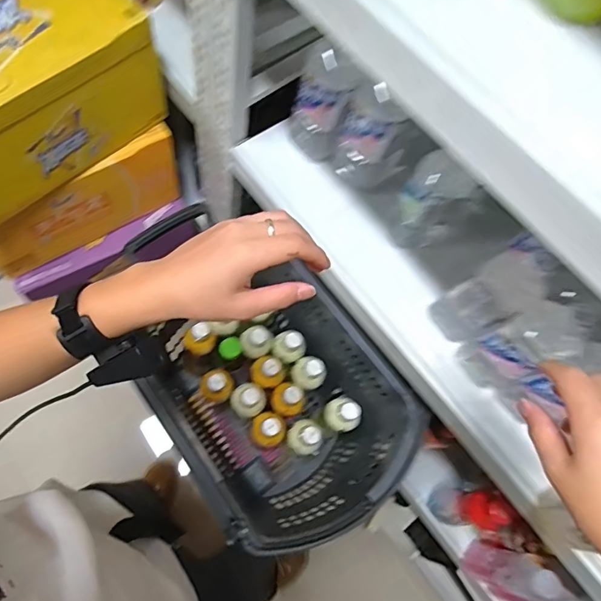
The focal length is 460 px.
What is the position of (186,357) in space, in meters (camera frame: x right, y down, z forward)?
(-0.269, 0.133, 1.058)

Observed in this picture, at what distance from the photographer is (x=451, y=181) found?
63.1cm

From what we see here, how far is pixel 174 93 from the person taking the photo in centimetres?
78.8

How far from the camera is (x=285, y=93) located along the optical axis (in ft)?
2.391

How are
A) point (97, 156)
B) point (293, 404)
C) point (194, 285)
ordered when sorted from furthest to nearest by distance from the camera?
point (293, 404) → point (97, 156) → point (194, 285)

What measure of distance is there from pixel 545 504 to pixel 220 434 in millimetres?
651

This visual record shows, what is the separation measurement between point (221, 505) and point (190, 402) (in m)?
0.414

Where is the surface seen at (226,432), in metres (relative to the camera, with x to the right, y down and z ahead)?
(-0.173, 0.300, 1.050)

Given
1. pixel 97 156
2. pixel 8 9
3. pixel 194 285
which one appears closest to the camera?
pixel 194 285

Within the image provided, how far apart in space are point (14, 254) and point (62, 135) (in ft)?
0.959

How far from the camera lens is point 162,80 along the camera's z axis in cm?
77.1

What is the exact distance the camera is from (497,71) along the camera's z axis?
2.136ft

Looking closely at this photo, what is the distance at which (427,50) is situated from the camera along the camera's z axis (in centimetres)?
64.1

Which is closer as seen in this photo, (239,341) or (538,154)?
(538,154)

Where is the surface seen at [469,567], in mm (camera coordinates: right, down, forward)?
(319, 514, 951)

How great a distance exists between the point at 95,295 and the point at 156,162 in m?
0.595

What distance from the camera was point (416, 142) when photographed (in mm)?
703

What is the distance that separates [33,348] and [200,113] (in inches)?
21.72

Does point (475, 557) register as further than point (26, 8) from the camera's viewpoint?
Yes

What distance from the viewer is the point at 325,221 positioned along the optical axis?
773 millimetres

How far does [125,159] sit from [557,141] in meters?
0.692

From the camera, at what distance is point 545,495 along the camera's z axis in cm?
62.0

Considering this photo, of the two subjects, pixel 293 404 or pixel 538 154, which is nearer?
pixel 538 154
